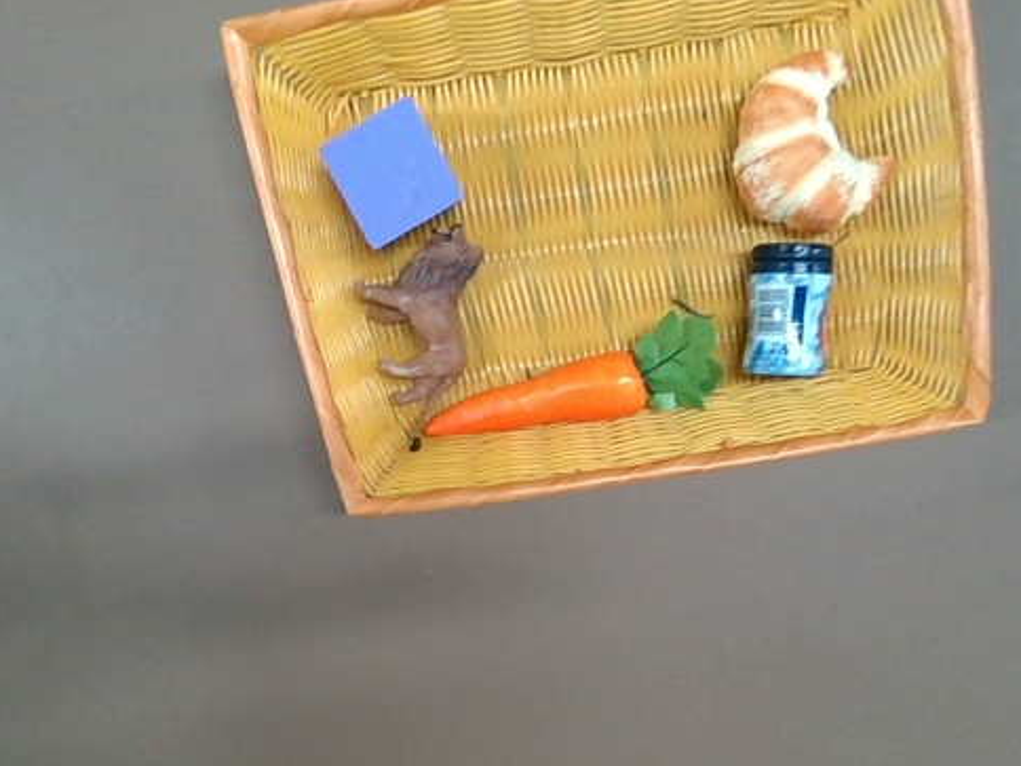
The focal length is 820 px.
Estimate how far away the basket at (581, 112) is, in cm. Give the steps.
True span: about 39.3 cm
Edge pixels: (280, 267), (981, 179)
Span in pixels = sqrt((981 - 280)^2 + (267 - 179)^2) = 707 px
Distance = focal length * true span / span in pixels = 820 * 39.3 / 707 = 45.6 cm
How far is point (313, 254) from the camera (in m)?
0.476
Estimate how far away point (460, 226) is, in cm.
49.3
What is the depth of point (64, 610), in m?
0.581
